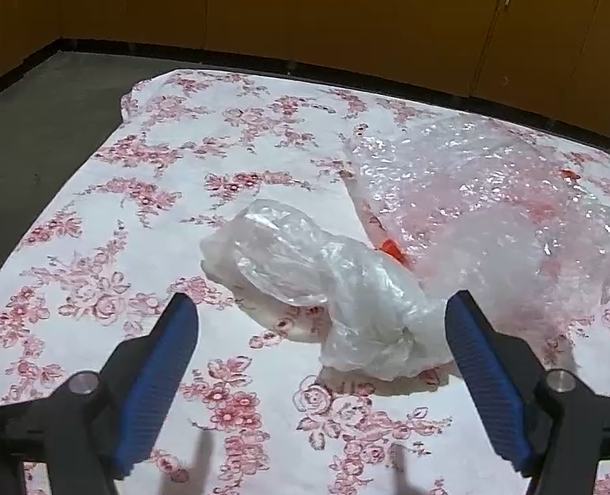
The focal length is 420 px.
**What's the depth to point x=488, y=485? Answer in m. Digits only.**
0.15

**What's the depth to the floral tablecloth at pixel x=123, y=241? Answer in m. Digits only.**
0.23

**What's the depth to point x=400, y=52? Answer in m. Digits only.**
1.47

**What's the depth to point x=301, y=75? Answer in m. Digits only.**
1.62

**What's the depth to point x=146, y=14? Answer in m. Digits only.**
1.45

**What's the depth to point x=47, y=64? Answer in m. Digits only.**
1.50

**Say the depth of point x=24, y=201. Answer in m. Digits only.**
0.92

